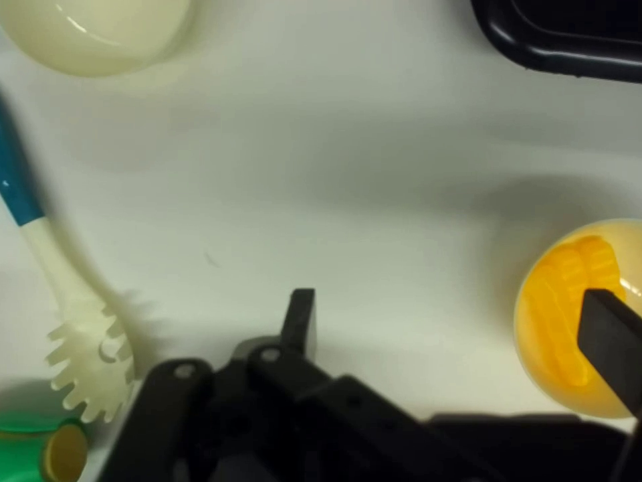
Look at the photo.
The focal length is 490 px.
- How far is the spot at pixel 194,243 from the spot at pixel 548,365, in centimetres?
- The distance is about 17 cm.
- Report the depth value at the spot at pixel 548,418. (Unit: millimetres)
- 94 mm from the camera.
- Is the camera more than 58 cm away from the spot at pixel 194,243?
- no
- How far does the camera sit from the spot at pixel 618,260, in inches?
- Maybe 8 in.
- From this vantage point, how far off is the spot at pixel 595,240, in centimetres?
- Estimated at 20 cm.
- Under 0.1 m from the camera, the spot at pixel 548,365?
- no
